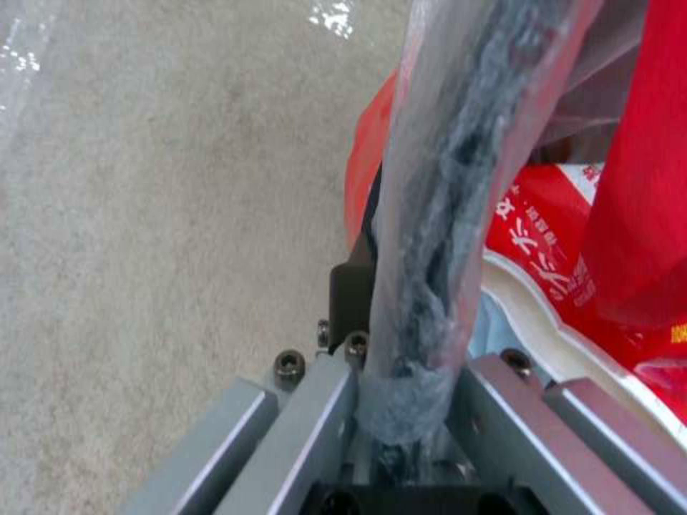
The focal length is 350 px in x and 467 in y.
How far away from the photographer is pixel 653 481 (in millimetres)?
66

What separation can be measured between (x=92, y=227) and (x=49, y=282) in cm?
6.5

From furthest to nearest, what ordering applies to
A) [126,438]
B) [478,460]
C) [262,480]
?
[126,438], [478,460], [262,480]

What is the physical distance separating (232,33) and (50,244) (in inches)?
10.97

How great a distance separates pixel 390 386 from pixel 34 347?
469mm

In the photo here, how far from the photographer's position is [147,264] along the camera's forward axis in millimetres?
396

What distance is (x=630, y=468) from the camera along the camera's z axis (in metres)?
0.069

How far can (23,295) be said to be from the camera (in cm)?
39.0

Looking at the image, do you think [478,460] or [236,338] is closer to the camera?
[478,460]

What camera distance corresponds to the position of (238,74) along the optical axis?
0.416 metres

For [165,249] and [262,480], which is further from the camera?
[165,249]

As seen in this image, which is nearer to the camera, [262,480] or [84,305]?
[262,480]

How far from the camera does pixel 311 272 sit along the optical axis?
15.88 inches

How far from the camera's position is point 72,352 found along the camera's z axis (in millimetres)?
386

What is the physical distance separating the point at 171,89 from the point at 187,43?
0.046 metres

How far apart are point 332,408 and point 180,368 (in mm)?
362

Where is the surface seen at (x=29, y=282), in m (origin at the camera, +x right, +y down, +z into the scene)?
(-0.353, 0.022, 0.391)

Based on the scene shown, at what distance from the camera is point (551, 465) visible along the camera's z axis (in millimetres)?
66

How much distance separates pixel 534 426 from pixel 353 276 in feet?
0.234

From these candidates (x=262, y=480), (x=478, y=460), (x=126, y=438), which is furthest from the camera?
(x=126, y=438)

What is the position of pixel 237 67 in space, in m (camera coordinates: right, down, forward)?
(-0.125, -0.170, 0.416)

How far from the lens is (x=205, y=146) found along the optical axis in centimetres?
40.8

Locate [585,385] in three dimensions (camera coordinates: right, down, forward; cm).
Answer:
(5.8, 2.3, 8.3)
